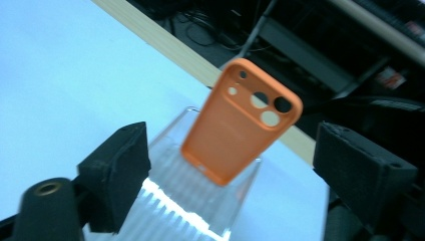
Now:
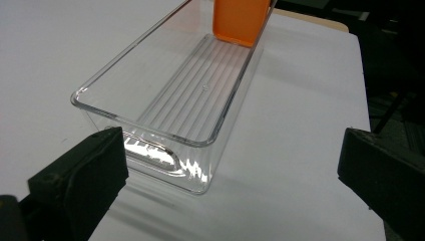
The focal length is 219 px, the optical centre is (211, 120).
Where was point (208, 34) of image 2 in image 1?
[177, 142]
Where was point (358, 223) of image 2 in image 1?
out of view
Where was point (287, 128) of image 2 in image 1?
out of view
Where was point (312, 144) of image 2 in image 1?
out of view
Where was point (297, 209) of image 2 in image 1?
out of view
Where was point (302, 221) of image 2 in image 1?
out of view
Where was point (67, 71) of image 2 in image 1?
out of view
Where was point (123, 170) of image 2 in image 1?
on the gripper
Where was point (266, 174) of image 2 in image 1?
out of view
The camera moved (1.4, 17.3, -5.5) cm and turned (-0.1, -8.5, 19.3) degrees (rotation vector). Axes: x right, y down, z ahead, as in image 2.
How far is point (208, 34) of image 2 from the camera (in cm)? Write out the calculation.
Match in image 1: (177, 142)
Lens distortion: small
Corrected for the turn = (177, 142) rotated by (0.1, 8.5, -19.3) degrees = (218, 146)
Parallax in y = 146 − 34 = 112 px
Pixels from centre = 146 − 120 = 26 px
Depth = (focal length × move down − pixels from centre × move ahead) / parallax = (219 × 17.3 − 26 × (-5.5)) / 112 = (3788.7 − (-143)) / 112 = 3931.7 / 112 = 35.1 cm
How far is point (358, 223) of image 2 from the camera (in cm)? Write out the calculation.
Match in image 1: out of view, so can't triangulate
Depth by eye ≈ 16.7 cm
